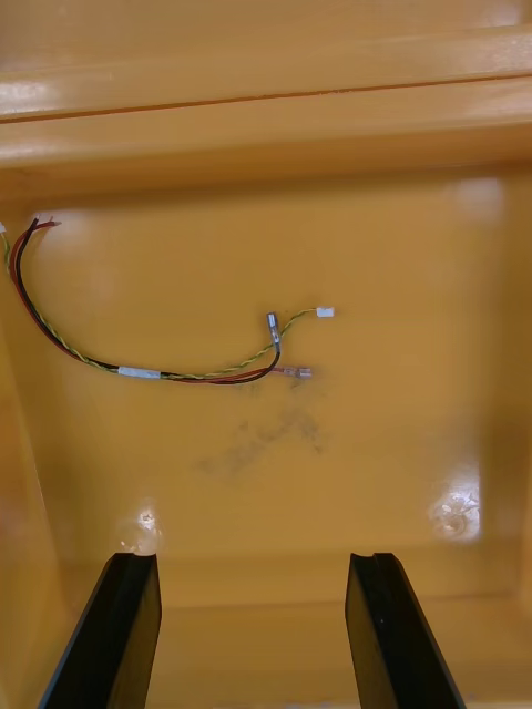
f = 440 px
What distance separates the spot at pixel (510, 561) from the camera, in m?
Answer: Its depth is about 0.275 m.
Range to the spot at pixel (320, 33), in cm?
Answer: Roughly 20.2 cm from the viewpoint.
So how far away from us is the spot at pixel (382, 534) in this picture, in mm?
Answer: It's roughly 272 mm from the lens.
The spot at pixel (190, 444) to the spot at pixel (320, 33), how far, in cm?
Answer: Somewhere around 22.2 cm.
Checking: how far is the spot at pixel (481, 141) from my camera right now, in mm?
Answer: The camera is 171 mm from the spot at pixel (481, 141).
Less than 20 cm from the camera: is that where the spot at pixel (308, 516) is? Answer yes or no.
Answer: No
